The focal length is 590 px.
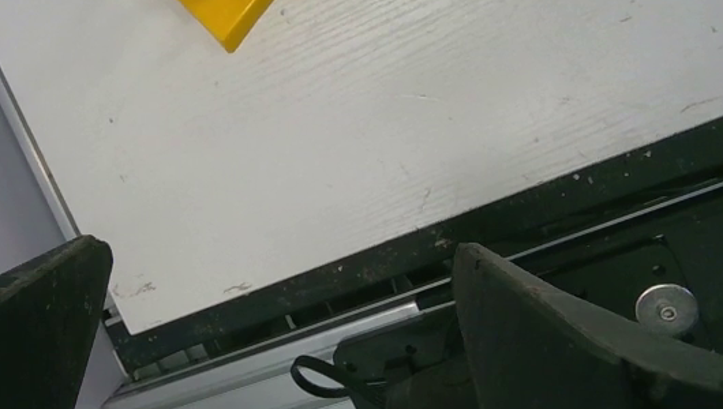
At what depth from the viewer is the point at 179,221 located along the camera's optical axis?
0.383 metres

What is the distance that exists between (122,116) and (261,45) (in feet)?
0.355

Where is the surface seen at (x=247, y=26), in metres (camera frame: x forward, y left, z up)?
(0.340, 0.067, 0.105)

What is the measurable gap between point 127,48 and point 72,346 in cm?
28.7

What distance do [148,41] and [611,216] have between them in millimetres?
294

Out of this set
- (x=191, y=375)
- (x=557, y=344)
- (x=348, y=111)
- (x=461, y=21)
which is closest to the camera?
(x=557, y=344)

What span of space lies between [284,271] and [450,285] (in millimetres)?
104

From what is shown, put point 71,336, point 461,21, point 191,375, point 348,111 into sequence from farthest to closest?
point 191,375 > point 348,111 > point 461,21 > point 71,336

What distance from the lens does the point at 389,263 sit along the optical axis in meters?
0.370

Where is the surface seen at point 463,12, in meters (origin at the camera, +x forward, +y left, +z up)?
(0.321, -0.054, 0.103)

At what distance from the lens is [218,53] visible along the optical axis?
351 mm

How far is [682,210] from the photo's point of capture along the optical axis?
1.086 ft

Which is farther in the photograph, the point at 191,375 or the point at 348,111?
the point at 191,375

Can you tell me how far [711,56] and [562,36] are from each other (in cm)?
7.0

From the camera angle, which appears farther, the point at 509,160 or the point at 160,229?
the point at 160,229

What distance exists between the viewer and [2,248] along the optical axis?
40.2 centimetres

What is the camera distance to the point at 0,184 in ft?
1.373

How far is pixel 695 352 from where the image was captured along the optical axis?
0.086 metres

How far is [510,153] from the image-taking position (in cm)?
33.4

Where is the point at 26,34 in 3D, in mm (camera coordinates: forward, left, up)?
(373, 227, 115)

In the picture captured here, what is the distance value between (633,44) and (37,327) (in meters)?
0.303

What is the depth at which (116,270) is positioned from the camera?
1.319 feet

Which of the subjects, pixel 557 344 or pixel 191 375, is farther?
pixel 191 375
